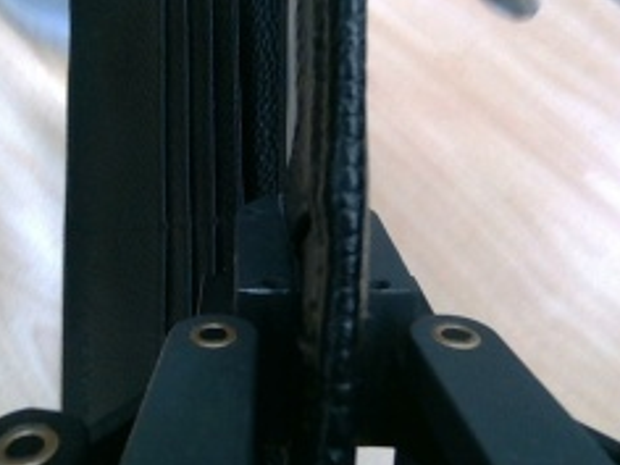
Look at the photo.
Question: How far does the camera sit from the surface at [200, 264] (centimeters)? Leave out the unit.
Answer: 14.5

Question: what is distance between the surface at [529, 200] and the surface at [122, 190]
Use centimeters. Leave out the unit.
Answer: 23.6

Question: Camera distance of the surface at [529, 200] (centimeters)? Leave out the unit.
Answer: 32.5

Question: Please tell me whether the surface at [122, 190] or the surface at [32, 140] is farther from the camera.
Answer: surface at [32, 140]

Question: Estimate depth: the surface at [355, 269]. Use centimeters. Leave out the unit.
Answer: 7.2

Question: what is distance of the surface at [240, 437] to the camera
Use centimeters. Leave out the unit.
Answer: 5.5

